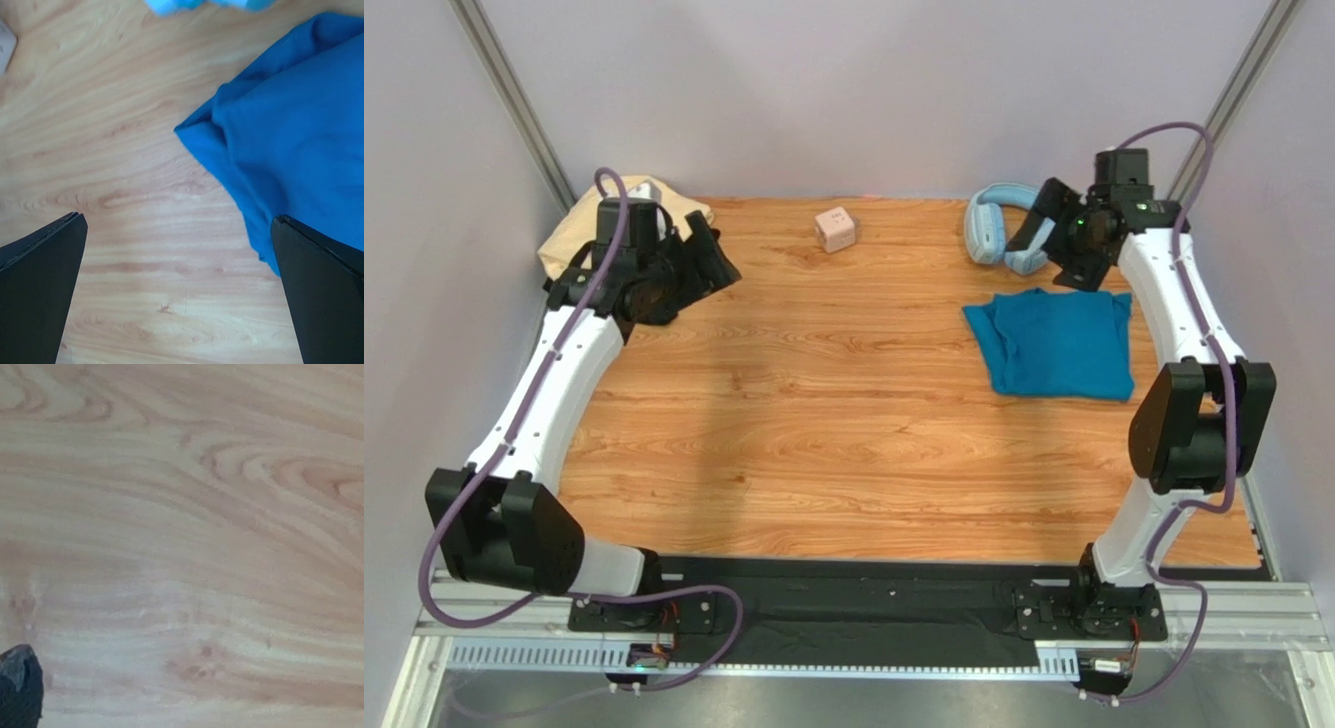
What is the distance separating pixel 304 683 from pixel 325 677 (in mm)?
14

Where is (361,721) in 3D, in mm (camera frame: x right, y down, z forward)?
(100, 98, 427)

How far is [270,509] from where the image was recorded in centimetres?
39.6

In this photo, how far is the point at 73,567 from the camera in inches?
14.28

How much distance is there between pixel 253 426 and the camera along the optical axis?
38.9cm

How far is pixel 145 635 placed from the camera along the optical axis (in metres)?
0.377

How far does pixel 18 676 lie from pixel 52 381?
23.5 centimetres

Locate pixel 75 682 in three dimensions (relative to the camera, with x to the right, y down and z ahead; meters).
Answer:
(-0.048, 0.063, 0.367)

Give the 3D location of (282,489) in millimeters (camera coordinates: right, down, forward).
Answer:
(52, -29, 398)

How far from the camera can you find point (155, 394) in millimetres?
370

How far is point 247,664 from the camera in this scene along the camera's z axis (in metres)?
0.398

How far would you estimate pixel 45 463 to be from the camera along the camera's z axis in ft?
1.164

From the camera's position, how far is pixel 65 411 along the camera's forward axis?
0.356m

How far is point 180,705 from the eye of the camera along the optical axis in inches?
15.22
